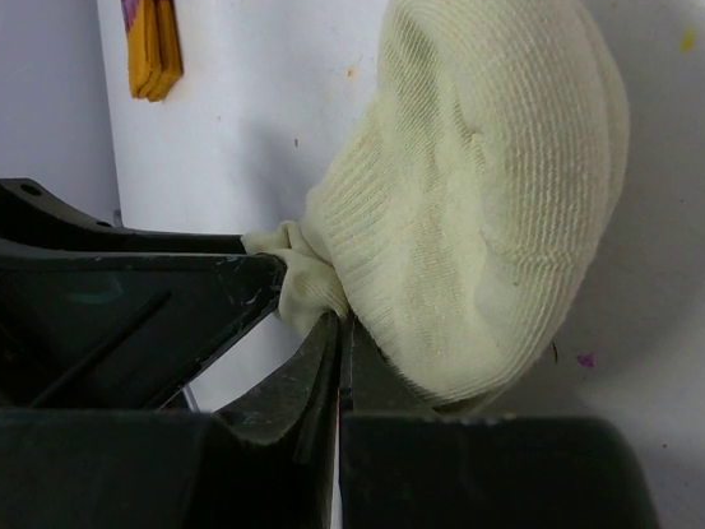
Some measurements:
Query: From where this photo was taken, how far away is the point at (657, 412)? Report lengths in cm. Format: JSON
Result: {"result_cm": 8.0}
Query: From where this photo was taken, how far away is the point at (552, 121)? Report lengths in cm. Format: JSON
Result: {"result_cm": 6.3}
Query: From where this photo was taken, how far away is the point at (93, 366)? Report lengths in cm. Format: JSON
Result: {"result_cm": 15.1}
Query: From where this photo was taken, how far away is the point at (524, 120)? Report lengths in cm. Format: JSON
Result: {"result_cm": 6.4}
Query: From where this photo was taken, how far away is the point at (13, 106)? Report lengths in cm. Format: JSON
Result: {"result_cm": 58.4}
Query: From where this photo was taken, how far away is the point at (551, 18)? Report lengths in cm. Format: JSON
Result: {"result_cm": 6.4}
